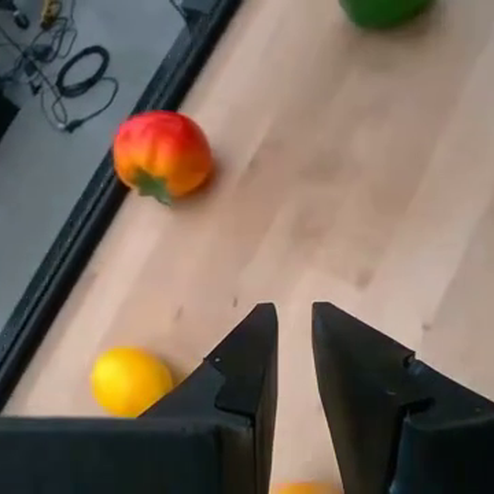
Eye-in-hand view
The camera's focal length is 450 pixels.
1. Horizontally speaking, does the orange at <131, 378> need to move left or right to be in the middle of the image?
right
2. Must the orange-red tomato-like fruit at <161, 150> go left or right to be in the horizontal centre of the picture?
right
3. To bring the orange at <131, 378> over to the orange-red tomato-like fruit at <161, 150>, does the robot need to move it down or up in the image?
up
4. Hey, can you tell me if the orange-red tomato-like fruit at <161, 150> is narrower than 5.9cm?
No
